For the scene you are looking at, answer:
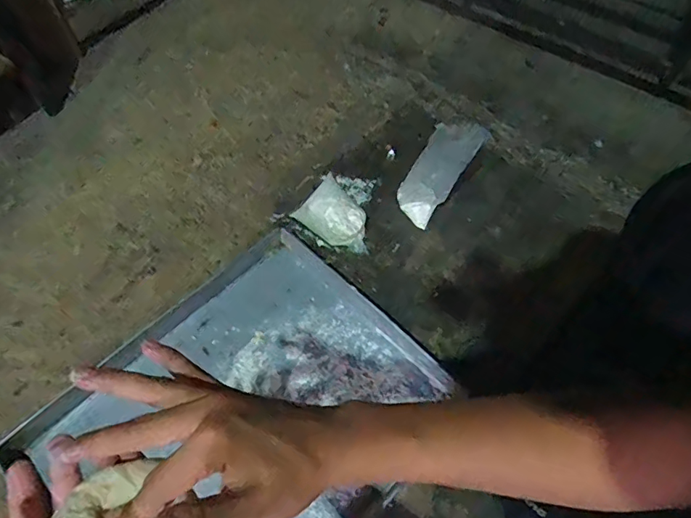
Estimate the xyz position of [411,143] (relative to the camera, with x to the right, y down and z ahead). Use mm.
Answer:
(133, -234, 996)

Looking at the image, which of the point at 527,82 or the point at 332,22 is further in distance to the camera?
the point at 332,22

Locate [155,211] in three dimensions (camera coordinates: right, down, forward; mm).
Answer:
(-359, -90, 931)

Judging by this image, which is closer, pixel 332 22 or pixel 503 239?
pixel 503 239

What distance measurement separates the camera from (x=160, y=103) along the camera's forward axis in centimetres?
110.1

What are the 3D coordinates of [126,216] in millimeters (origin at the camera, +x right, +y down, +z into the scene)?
(-411, -80, 925)

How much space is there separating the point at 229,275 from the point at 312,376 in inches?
9.18

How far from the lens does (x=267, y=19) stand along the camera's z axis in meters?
1.323

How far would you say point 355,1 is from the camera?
4.383ft

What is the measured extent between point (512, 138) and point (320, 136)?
0.404 meters

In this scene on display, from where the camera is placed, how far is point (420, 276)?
2.783 ft

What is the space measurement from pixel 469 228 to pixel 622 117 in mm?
553

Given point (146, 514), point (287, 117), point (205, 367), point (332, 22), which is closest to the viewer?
point (146, 514)

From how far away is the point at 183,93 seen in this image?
1122 millimetres

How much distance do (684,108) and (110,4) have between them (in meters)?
1.322

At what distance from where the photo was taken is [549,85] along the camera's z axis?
43.78 inches

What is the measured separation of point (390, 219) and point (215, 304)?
1.145ft

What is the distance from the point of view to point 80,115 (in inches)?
42.24

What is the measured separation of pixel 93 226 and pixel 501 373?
76.1 centimetres

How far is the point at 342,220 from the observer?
86.6cm

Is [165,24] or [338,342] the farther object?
[165,24]

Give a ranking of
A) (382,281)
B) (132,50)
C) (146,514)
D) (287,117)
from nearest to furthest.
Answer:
1. (146,514)
2. (382,281)
3. (287,117)
4. (132,50)

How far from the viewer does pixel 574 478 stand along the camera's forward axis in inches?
12.47
